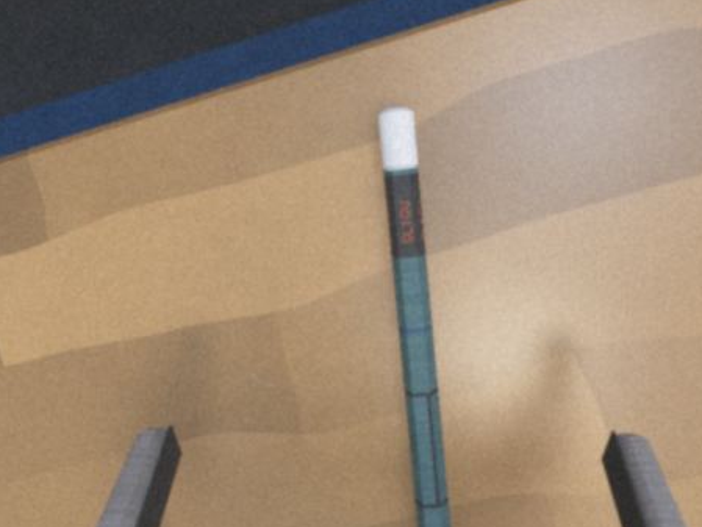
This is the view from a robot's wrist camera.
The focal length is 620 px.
The straight-line distance between the spot at <551, 509> and the pencil at <418, 360> is 56 millimeters.
The picture puts the pencil at <418, 360> at a depth of 155 millimeters.
Going straight from the spot at <357, 371> to the spot at <285, 372> covers 20 millimeters.
The spot at <633, 265> has a depth from the camera of 154 millimeters.
The z-distance from the camera to the spot at <485, 200> is 157 millimeters.
A straight line from the spot at <485, 200> to the spot at <336, 311> would be 48 millimeters long.
The 3D distance between the spot at <633, 265> and the spot at <274, 75> comes to 103 millimeters.
Seen from the camera, the spot at <336, 311> lies at a depth of 165 millimeters.
